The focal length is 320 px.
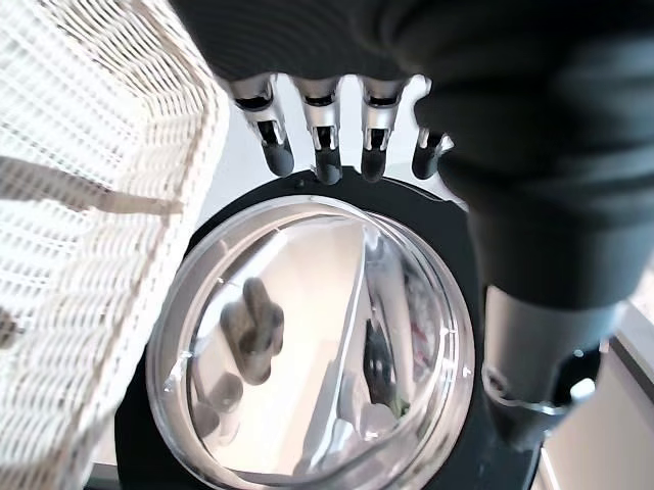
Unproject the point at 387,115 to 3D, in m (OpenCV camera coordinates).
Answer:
(0.026, -0.071, 0.155)

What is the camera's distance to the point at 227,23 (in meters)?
0.07

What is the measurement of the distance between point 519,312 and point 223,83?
0.10 meters

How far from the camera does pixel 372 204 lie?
38.2 cm

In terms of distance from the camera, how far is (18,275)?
0.21 meters

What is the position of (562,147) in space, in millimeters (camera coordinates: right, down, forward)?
(34, -17, 48)

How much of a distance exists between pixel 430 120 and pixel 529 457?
0.918 feet

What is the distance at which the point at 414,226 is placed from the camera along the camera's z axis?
1.164ft

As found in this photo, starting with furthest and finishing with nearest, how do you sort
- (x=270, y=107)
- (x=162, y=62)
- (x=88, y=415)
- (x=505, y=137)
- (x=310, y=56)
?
1. (x=162, y=62)
2. (x=88, y=415)
3. (x=270, y=107)
4. (x=310, y=56)
5. (x=505, y=137)

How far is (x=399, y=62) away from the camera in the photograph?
2.46 inches

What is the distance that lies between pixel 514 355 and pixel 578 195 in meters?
0.04

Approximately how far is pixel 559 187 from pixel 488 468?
0.27 metres

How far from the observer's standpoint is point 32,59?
211 mm

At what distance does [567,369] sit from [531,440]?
1.22 inches

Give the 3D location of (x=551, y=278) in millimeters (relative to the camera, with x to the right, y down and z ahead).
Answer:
(41, 3, 60)

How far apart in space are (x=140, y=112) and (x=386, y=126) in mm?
223

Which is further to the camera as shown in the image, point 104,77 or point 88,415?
point 104,77

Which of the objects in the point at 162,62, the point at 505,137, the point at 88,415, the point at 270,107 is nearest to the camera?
the point at 505,137

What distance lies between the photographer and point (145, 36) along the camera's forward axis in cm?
22.6

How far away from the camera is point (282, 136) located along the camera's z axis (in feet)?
0.52

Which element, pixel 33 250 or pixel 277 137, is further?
pixel 33 250

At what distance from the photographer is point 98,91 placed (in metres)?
0.25

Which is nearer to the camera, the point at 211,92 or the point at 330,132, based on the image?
the point at 330,132
